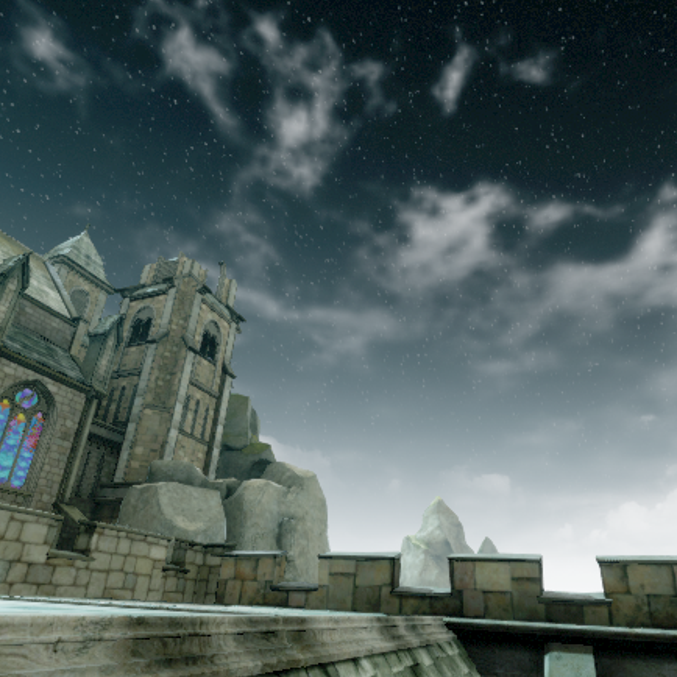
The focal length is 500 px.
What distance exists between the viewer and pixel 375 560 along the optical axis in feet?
43.4

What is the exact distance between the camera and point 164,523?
2466 cm

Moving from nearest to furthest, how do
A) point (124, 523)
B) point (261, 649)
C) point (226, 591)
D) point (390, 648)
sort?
point (261, 649) < point (390, 648) < point (226, 591) < point (124, 523)

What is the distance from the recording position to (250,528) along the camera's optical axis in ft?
92.5

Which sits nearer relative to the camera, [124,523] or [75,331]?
[124,523]

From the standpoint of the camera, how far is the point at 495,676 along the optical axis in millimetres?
7859

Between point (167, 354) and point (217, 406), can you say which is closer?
point (167, 354)

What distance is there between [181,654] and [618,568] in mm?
11326

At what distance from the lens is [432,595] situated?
12137mm

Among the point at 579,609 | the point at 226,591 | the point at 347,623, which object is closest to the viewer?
the point at 347,623

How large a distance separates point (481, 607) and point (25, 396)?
24253 mm

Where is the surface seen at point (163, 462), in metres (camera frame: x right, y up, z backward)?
(-9.83, -7.17, -28.37)

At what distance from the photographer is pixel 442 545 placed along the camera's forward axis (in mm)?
72109

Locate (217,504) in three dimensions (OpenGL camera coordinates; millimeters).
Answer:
(-6625, -9335, -27391)

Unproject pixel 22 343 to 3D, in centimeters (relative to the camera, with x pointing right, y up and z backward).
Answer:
(-1613, -48, -2682)

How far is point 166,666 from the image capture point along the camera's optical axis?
9.11 feet

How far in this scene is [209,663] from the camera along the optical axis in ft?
10.1

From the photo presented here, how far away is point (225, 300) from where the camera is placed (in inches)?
1570

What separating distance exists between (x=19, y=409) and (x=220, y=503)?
11.0 meters

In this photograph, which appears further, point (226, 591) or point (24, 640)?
point (226, 591)

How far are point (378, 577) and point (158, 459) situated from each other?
66.8ft

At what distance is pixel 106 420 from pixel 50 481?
6517 mm

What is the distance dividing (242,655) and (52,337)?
104ft
